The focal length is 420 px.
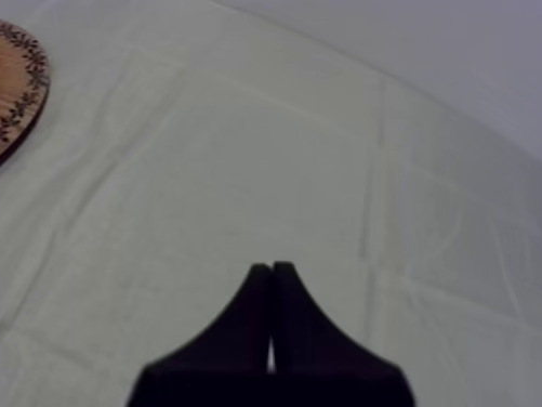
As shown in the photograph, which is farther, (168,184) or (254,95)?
(254,95)

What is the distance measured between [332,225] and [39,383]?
267 millimetres

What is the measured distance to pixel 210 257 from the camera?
31.3 cm

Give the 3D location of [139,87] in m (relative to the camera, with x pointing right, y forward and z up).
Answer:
(-0.144, 0.431, 0.126)

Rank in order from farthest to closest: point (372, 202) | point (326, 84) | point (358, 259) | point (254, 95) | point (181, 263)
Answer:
1. point (326, 84)
2. point (254, 95)
3. point (372, 202)
4. point (358, 259)
5. point (181, 263)

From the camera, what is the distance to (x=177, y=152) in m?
0.382

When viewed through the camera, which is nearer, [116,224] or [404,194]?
[116,224]

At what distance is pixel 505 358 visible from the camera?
30.8 centimetres

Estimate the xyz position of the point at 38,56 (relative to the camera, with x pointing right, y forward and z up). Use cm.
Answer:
(-27.5, 41.9, 17.2)

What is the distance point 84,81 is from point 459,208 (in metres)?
0.439

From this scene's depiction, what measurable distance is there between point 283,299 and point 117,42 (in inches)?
19.49

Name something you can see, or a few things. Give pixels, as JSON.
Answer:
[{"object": "shut wedge", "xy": [271, 271]}]

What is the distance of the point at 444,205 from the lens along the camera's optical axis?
432 millimetres

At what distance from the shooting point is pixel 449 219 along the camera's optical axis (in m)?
0.418

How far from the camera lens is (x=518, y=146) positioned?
0.592m

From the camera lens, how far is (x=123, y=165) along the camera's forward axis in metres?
0.355

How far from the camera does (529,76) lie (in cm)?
52.4

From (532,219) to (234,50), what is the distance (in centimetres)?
45.2
